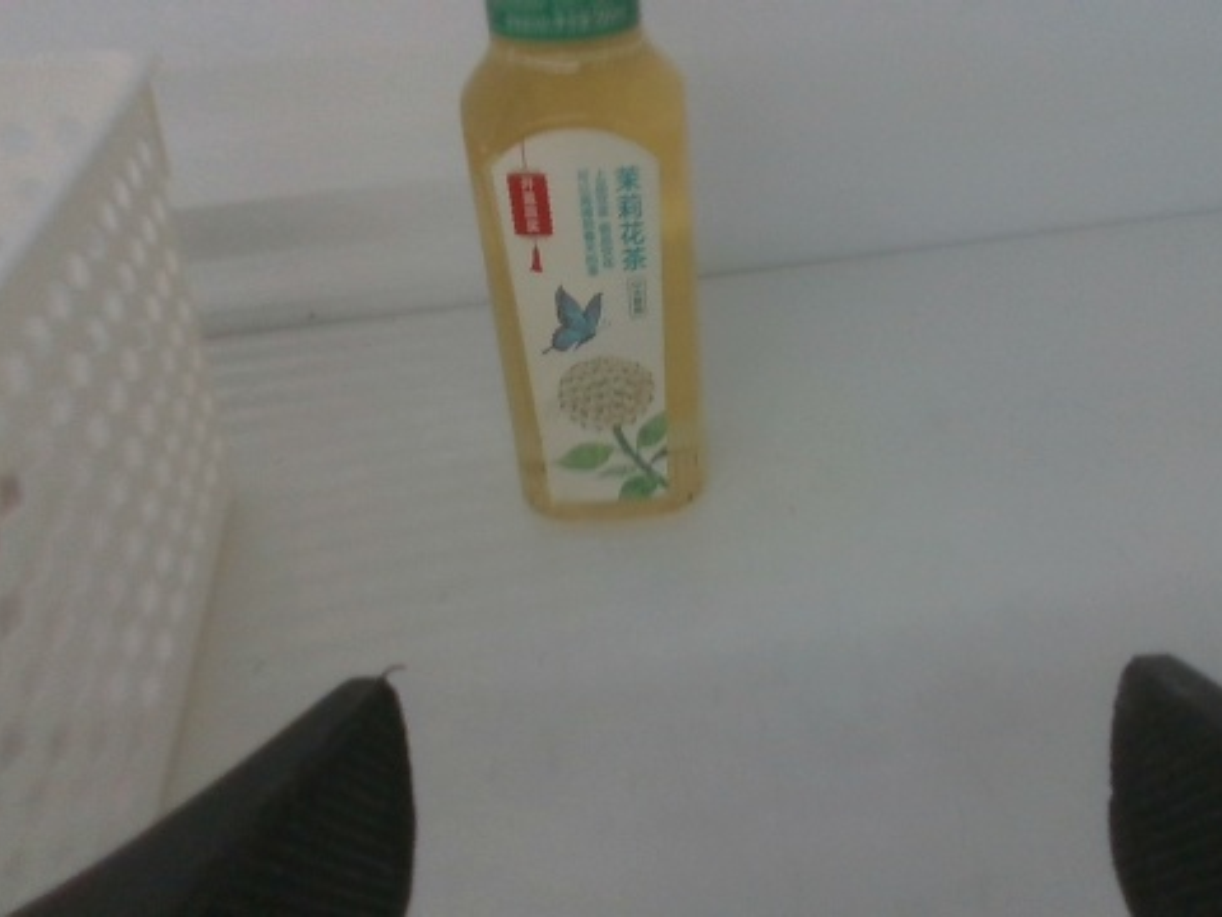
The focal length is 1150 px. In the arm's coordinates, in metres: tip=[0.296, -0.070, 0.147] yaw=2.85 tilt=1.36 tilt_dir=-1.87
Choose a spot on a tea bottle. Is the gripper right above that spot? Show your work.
Tea bottle: pixel (594, 281)
Where the gripper would land: below the image
Error right in the image ≈ -0.037 m
Error up in the image ≈ 0.204 m
Image right, in the arm's axes = (cos(yaw), sin(yaw)) = (cos(2.85), sin(2.85)) = (-0.958, 0.287)
Image up, in the arm's axes = (-sin(yaw), cos(yaw)) = (-0.287, -0.958)
Move = error right · image right + error up · image up = -0.037 · (-0.958, 0.287) + 0.204 · (-0.287, -0.958) = (-0.023, -0.206) m
New position = tip + move = (0.296, -0.070) + (-0.023, -0.206) = (0.273, -0.276) m
Distance to move = √((-0.023)² + (-0.206)²) = 0.207 m
Lined up (within 0.02 m)? 0.207 ≥ 0.02, so no
